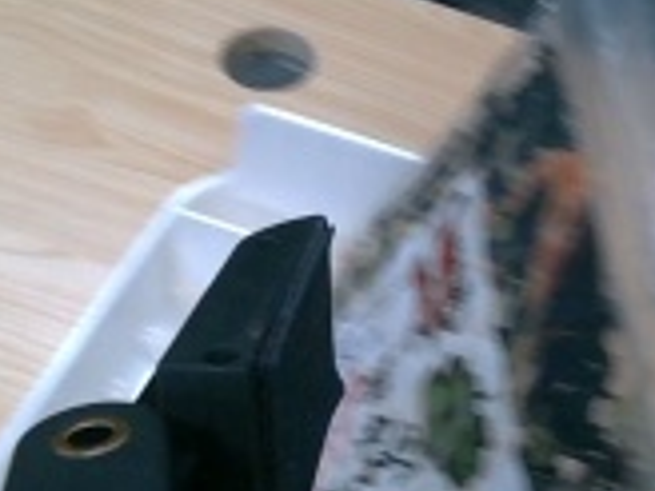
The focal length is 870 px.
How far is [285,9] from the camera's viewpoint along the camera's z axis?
0.49 meters

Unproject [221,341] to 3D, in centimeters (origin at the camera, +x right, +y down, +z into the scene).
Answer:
(-0.9, 0.8, 7.8)

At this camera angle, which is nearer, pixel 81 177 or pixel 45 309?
pixel 45 309

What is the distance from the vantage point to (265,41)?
47.8 centimetres

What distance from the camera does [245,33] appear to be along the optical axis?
0.48 metres

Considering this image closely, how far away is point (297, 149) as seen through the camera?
0.33m

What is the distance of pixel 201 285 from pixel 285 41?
0.18m

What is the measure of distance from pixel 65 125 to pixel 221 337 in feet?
1.26

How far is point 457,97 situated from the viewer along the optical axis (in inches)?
18.02

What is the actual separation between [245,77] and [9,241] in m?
0.14

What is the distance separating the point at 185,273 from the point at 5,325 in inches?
3.17

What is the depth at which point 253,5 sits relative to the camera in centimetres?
49.4

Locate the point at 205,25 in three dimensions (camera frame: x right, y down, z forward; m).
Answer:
(-0.064, -0.118, 0.482)

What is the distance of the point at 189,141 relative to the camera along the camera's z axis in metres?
0.43

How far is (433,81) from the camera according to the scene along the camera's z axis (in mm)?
464

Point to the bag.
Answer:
(501, 377)
